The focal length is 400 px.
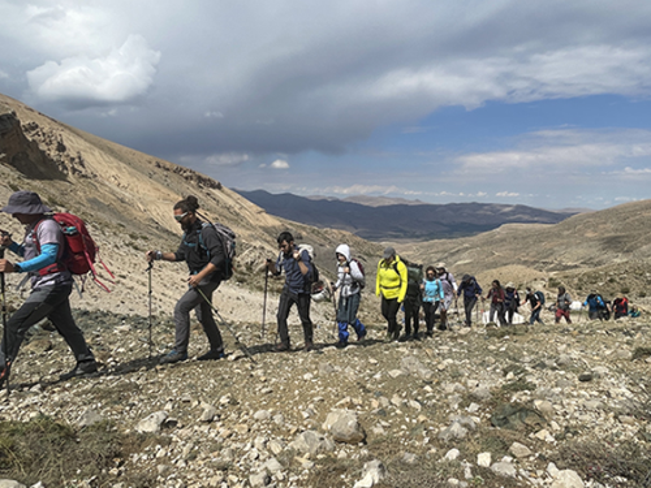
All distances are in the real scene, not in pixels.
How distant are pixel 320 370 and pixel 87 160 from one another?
68.6 meters

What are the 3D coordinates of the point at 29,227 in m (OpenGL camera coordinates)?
(-4.04, 0.23, -5.31)

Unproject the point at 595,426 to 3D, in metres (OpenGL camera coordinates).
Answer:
(3.11, -2.10, -4.74)

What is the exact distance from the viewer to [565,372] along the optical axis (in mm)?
6554

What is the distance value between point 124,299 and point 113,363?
9.29 metres

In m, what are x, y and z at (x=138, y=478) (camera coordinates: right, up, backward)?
(-1.76, -2.20, -3.70)

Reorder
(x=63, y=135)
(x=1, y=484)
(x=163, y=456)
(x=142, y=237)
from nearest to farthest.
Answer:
(x=1, y=484) → (x=163, y=456) → (x=142, y=237) → (x=63, y=135)

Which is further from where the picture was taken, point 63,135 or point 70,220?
point 63,135

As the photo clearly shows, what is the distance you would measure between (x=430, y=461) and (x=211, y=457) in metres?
2.26

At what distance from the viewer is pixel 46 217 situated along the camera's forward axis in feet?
17.5

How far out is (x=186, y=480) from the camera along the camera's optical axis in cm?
376

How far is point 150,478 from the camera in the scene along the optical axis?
3.74 metres

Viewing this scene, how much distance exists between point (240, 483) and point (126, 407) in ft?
7.15

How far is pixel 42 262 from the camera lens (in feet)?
16.4

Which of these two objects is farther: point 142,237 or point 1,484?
point 142,237

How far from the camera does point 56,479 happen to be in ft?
11.6

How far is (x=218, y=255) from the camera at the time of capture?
6.22 m

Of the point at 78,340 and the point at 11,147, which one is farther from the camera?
the point at 11,147

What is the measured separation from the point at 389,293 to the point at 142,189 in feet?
204

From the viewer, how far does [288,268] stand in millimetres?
7654

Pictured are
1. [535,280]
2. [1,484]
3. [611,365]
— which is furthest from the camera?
[535,280]

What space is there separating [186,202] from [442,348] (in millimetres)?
6101

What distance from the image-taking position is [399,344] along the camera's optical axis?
29.9ft
